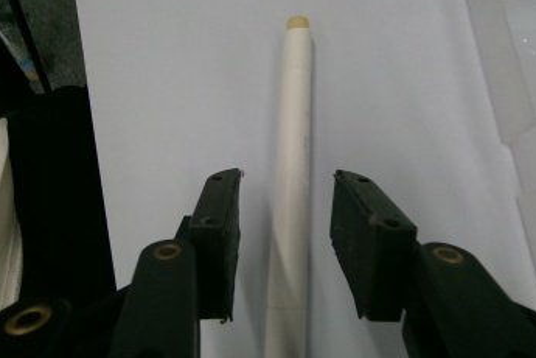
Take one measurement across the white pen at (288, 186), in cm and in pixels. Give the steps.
True size ≈ 1.3 cm
Endpoints: (273, 186), (309, 187)
Size in pixels = √((309 − 273)² + (187 − 186)²) = 36 px
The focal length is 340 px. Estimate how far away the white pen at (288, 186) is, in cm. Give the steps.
Depth = focal length × true size ÷ size in pixels = 340 × 1.3 ÷ 36 = 12.3 cm
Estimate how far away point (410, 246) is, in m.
0.069
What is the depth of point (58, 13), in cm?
106.2
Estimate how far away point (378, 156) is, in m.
0.136
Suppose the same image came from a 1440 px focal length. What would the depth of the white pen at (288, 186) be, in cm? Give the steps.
Depth = focal length × true size ÷ size in pixels = 1440 × 1.3 ÷ 36 = 52.0 cm
